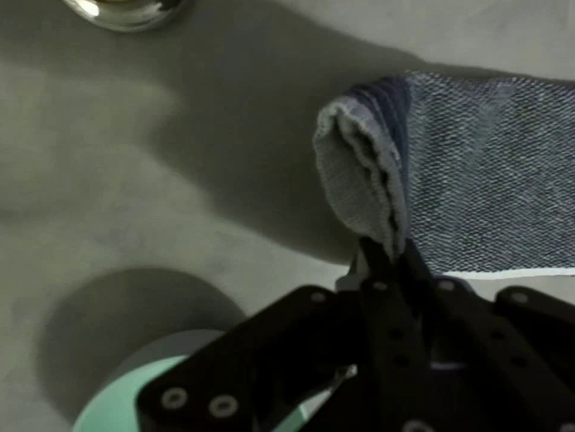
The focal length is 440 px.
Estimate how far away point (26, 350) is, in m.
0.321
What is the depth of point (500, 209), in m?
0.323
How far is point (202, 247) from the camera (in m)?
0.316
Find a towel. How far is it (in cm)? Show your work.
Location: (527, 173)
Opposite edges: (503, 77), (503, 277)
Span in the image = 277 - 77 = 200 px
Actual span ≈ 14.9 cm
Distance = focal length × actual span / span in the image = 440 × 14.9 / 200 = 32.8 cm
